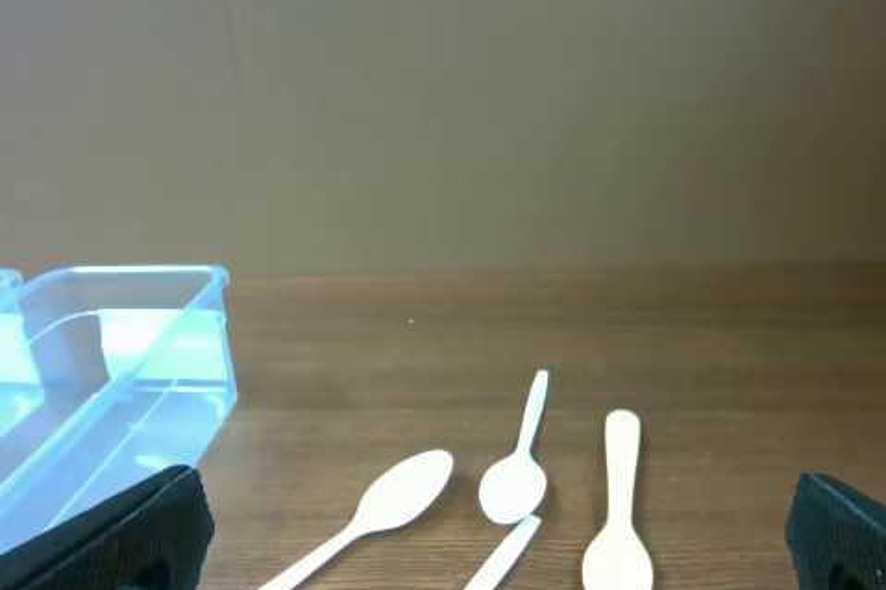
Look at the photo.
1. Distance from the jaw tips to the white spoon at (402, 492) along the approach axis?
191 mm.
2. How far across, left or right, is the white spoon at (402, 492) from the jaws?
56 mm left.
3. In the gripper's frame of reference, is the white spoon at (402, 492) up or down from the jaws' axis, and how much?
184 mm down.
